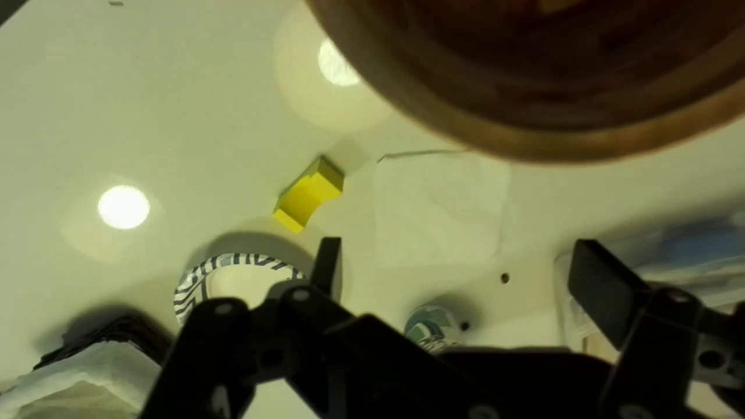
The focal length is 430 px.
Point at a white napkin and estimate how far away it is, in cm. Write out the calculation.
Location: (439, 209)
Endpoints: (374, 212), (503, 208)
Size in the image = √((503 - 374)² + (212 - 208)²) = 129 px
Physical size ≈ 12.4 cm
Depth = focal length × physical size / size in the image = 430 × 12.4 / 129 = 41.3 cm
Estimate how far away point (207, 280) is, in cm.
44.6
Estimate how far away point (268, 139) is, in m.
0.367
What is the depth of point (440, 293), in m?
0.467
